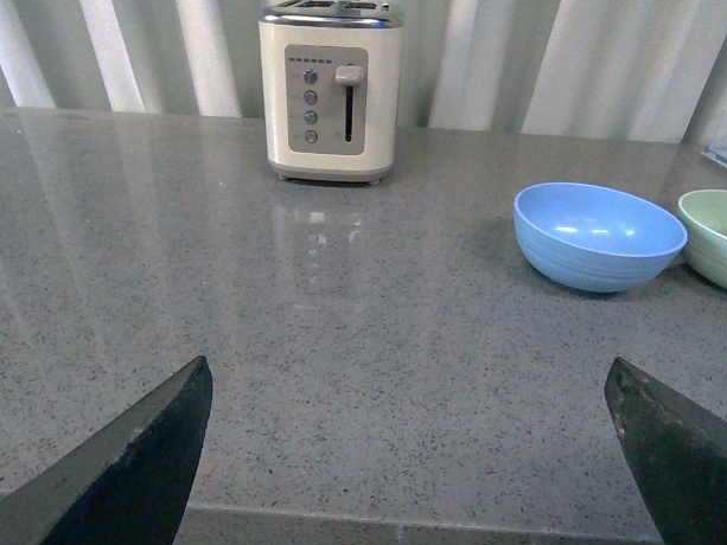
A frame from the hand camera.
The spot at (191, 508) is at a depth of 22.7 cm.
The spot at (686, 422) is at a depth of 7.9 cm.
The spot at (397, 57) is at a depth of 49.1 cm.
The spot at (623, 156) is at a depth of 71.4 cm.
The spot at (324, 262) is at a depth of 42.1 cm.
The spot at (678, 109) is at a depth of 76.3 cm.
